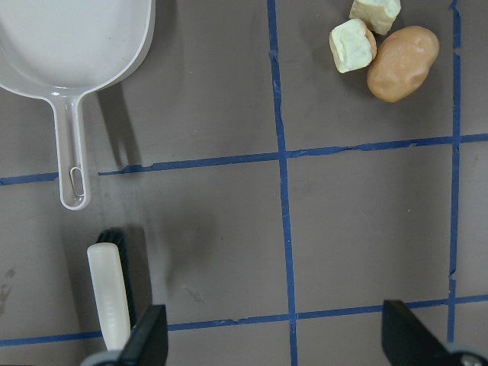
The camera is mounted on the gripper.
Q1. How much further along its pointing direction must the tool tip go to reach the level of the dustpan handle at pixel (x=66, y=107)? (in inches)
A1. 10.2 inches

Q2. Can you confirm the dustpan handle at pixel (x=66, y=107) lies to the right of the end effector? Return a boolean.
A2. False

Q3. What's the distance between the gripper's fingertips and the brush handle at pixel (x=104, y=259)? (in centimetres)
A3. 34.2 centimetres

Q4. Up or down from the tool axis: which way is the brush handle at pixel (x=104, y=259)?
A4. Down

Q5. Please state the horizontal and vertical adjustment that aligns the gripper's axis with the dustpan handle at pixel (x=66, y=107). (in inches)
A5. Left by 8.6 inches, up by 4.6 inches

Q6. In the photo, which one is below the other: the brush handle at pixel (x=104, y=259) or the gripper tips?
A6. The gripper tips

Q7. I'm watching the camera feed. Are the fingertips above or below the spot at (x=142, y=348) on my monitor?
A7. Above

